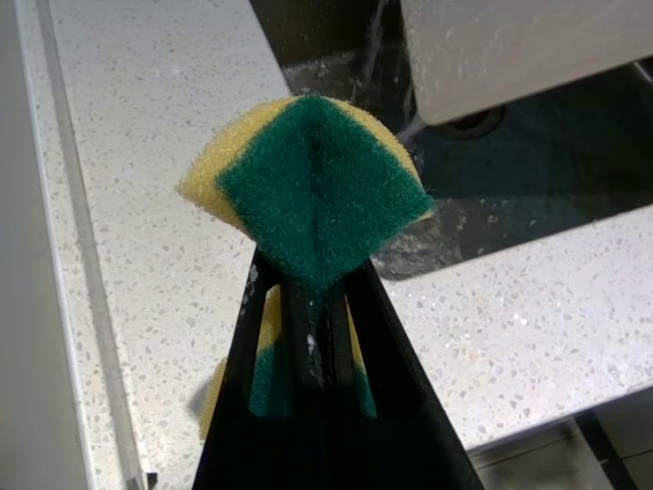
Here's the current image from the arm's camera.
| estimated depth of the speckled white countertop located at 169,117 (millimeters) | 397 |
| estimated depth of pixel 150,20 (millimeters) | 448 |
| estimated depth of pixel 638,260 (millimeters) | 362 |
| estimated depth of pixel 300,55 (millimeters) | 712 |
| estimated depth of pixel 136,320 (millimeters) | 319 |
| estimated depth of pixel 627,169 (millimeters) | 695 |
